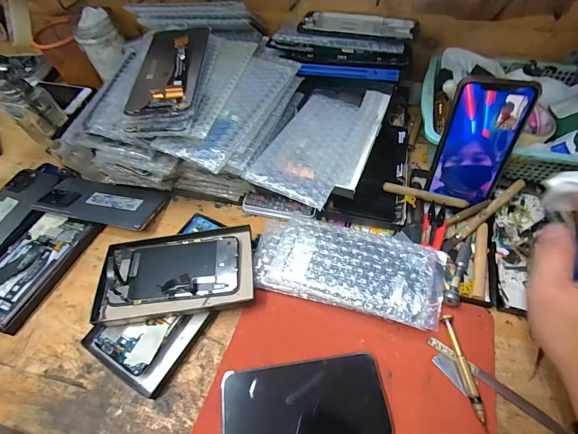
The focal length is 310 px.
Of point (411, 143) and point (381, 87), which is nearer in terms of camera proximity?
point (381, 87)

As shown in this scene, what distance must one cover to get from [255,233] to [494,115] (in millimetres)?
295

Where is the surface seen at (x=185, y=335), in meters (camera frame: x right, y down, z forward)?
(-0.110, 0.126, 0.334)

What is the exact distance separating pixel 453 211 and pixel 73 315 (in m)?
0.463

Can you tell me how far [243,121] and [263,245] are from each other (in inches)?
5.63

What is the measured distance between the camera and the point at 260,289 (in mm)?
350

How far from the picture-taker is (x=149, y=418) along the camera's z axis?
29.2cm

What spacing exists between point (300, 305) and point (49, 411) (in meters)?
0.260

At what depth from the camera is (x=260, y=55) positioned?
1.342ft

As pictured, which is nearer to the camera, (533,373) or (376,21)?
(533,373)

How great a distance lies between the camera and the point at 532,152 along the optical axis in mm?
351

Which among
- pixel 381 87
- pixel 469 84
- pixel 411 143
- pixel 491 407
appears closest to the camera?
pixel 491 407

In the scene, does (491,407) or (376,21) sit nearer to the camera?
(491,407)

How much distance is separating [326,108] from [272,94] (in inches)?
2.82

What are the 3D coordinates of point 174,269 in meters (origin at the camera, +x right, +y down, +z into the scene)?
(-0.131, 0.059, 0.359)

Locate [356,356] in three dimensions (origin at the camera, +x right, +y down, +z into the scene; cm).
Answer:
(6.5, 13.3, 29.9)

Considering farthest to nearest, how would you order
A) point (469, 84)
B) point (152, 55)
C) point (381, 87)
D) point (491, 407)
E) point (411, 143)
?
point (411, 143) > point (381, 87) > point (152, 55) > point (469, 84) > point (491, 407)

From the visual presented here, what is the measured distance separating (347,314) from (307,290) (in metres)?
0.051

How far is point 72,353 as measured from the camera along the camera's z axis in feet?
1.083

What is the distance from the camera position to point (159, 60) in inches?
13.72

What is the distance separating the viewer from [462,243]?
0.363 meters

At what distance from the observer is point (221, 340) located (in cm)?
33.0

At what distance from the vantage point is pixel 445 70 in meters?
0.428
